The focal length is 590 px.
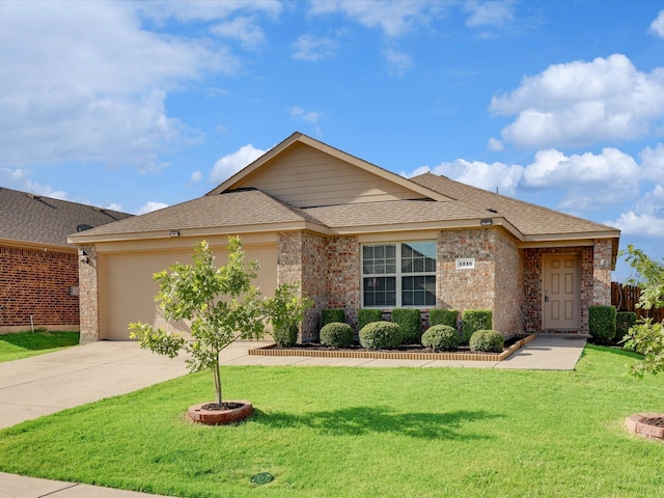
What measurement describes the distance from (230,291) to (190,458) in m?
2.24

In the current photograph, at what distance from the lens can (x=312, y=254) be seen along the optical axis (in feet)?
48.9

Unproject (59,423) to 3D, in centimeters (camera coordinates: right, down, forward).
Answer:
(-354, 227, 770)

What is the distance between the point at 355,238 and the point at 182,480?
10067 mm

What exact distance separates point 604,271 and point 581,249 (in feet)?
4.35

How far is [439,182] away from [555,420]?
13807 mm

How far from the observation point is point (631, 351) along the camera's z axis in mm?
14867

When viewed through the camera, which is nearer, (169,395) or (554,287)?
(169,395)

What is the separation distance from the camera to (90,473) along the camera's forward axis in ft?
19.8

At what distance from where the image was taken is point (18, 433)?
7.38m

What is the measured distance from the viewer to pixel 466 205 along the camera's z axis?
15.4 m

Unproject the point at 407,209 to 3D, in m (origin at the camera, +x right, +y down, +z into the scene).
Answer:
(1.98, -1.05, 15.59)

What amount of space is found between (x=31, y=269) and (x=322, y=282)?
10.4m

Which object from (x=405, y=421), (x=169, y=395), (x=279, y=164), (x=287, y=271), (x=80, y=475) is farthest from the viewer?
(x=279, y=164)

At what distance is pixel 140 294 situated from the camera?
16.3 meters

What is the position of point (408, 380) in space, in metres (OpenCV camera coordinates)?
(1.23, 2.12, 9.58)

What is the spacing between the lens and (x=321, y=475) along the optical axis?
5.71 m

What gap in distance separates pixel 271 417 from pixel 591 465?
3750 millimetres

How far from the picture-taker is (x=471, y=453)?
19.8 feet

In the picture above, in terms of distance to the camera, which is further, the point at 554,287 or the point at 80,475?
the point at 554,287

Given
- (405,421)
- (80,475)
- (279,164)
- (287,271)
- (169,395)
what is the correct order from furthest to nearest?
(279,164)
(287,271)
(169,395)
(405,421)
(80,475)

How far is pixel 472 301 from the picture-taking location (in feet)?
46.3

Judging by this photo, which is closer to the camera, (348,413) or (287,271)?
(348,413)
